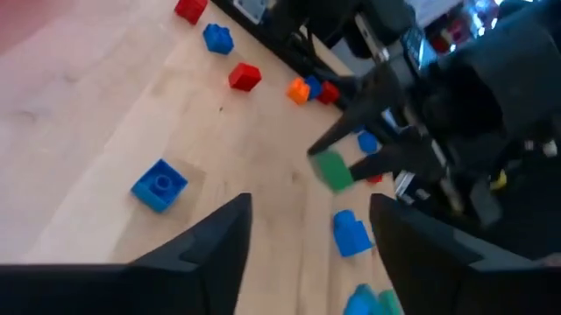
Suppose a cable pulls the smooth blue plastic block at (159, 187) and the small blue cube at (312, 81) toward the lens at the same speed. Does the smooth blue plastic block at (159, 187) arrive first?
yes
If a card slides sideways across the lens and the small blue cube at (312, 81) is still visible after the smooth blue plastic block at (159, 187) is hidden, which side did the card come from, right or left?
left
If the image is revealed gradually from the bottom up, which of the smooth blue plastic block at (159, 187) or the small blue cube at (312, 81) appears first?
the smooth blue plastic block
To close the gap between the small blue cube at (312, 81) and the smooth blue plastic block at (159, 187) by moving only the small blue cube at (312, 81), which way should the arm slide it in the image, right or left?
left
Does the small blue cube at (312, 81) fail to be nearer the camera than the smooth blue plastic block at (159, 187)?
yes
